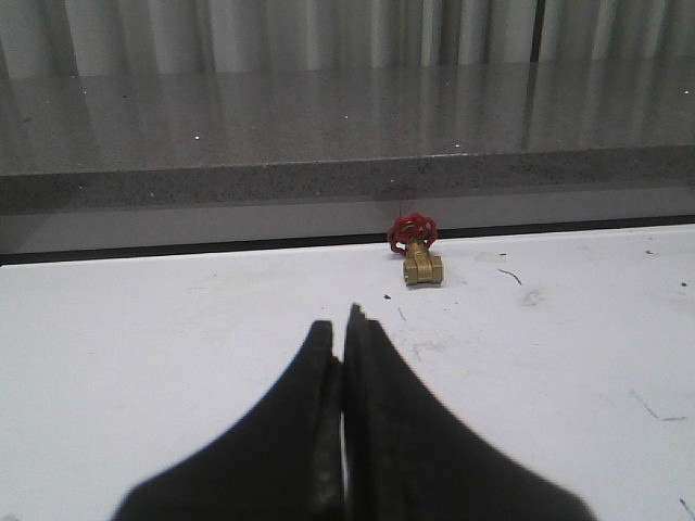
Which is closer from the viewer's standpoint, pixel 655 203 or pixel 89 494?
pixel 89 494

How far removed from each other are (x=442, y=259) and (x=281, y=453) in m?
0.48

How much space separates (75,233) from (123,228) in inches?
1.92

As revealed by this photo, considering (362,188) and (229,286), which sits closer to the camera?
(229,286)

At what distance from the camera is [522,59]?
1140mm

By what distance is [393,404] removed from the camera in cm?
8.3

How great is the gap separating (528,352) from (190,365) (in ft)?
0.84

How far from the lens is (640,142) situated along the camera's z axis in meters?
0.57

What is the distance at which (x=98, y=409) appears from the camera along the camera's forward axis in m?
0.36

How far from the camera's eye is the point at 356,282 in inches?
19.96

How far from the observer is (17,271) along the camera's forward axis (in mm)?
539

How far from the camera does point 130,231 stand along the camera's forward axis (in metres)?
0.56

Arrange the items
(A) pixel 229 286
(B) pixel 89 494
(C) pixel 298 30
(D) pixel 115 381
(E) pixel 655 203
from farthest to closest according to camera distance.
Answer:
(C) pixel 298 30, (E) pixel 655 203, (A) pixel 229 286, (D) pixel 115 381, (B) pixel 89 494

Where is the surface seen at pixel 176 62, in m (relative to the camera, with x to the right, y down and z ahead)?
(-0.353, -0.357, 1.099)

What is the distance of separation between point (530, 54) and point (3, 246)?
3.362 ft

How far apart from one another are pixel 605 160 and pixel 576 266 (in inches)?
4.79

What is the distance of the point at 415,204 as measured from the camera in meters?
0.57

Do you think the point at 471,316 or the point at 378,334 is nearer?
the point at 378,334

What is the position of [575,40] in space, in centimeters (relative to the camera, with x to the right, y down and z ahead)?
(48.5, -41.9, 115.0)

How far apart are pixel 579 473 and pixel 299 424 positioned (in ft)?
0.95

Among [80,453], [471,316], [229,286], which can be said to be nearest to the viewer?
[80,453]

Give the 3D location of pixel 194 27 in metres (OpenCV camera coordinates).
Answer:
(-0.316, -0.430, 1.105)

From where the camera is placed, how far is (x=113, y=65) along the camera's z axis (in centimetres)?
109.0
